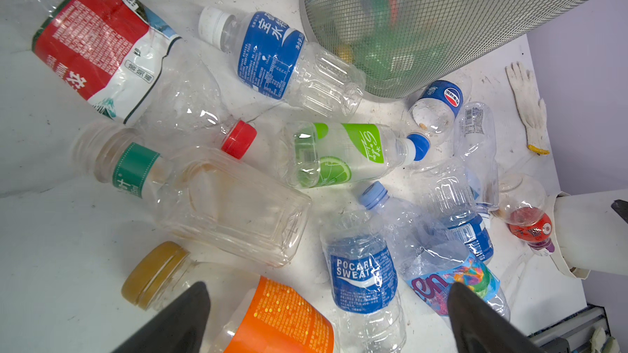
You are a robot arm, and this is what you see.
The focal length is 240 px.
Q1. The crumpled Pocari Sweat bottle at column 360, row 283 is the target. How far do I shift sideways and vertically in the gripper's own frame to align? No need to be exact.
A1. right by 28 mm, then down by 90 mm

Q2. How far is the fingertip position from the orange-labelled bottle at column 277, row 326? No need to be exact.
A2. 103 mm

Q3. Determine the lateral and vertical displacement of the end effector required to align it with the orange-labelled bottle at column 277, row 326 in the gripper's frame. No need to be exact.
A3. left by 36 mm, then down by 87 mm

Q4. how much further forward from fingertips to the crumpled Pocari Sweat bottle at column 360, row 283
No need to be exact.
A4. 76 mm

